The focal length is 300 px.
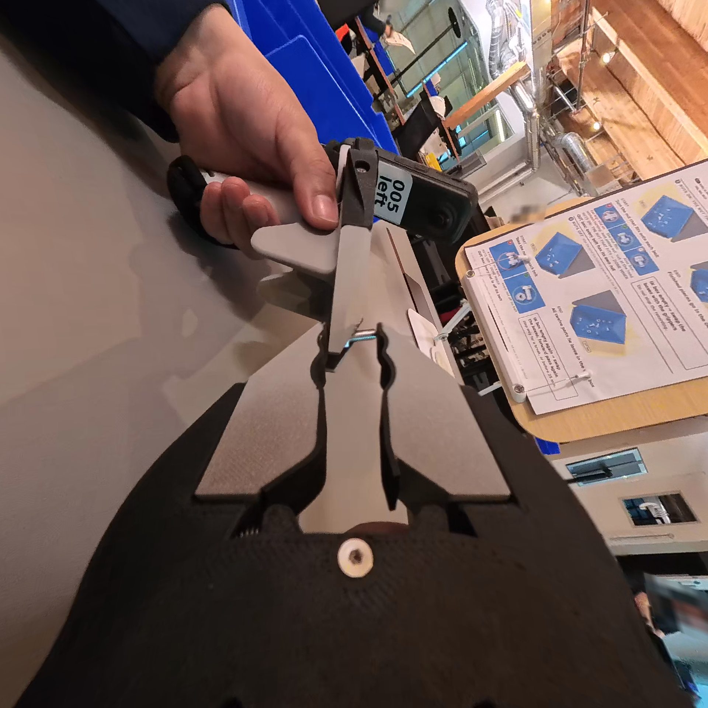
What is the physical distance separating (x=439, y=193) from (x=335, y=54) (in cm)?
41.5

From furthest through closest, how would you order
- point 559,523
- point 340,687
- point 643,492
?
point 643,492, point 559,523, point 340,687

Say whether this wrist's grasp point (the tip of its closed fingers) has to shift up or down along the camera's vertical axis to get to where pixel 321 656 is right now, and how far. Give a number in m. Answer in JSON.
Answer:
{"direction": "down", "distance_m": 0.055}

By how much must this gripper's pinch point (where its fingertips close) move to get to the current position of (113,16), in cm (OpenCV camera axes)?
(-12.4, -15.9, 0.0)

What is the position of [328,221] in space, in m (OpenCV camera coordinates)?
(-0.014, -0.069, 0.154)

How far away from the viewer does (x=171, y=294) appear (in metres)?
0.18

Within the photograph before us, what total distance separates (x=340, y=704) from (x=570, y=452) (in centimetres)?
628.0

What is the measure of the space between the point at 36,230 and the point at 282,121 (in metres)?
0.13

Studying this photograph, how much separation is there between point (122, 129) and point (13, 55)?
4.8 centimetres

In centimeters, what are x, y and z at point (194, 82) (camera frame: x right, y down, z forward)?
(-9.2, -15.6, 17.1)

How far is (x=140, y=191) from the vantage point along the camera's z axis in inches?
7.31

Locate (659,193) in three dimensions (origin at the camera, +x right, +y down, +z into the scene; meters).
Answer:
(0.442, -0.233, 0.430)

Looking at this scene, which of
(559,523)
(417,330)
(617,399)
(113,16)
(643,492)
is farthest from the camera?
(643,492)

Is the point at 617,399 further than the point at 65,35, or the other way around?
the point at 617,399

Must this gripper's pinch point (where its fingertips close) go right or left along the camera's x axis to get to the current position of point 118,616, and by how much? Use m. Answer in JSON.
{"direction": "left", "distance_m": 0.036}

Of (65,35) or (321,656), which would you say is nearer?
(321,656)

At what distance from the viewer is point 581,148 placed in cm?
484.3

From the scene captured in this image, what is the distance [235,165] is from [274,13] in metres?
0.38

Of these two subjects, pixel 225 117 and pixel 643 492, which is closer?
pixel 225 117

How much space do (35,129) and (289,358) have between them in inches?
7.30

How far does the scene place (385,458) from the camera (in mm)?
73

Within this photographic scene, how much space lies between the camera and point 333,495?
0.22 metres

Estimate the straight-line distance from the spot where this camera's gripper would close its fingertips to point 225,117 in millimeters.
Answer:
145

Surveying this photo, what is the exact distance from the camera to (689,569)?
4.43m

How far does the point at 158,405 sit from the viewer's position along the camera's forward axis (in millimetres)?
147

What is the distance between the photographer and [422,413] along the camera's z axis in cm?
8.3

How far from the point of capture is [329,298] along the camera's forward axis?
0.18 m
